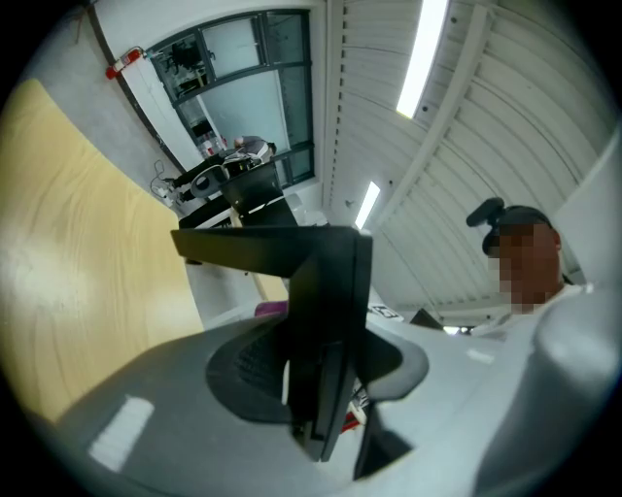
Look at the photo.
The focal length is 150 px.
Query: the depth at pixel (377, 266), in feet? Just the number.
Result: 11
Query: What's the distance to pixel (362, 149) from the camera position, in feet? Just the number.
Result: 7
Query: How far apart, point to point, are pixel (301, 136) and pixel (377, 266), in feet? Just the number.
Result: 11
